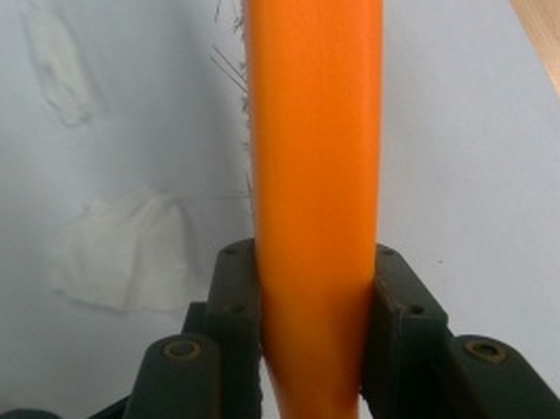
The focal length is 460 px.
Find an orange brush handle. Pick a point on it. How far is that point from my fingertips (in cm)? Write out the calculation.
Where the fingertips would meet: pixel (300, 278), depth ≈ 11.2 cm
Orange brush handle: pixel (312, 36), depth ≈ 7.2 cm
Forward = object depth - fingertip depth = 7.2 - 11.2 = -4.0 cm
Right of the fingertips ≈ -0.1 cm
Down from the fingertips ≈ -4.1 cm
Total distance = sqrt(forward^2 + right^2 + down^2) = sqrt((-4.0)^2 + (-0.1)^2 + (-4.1)^2) = 5.7 cm
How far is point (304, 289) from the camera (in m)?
0.084
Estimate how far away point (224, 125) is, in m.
0.173
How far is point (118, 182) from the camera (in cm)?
16.2
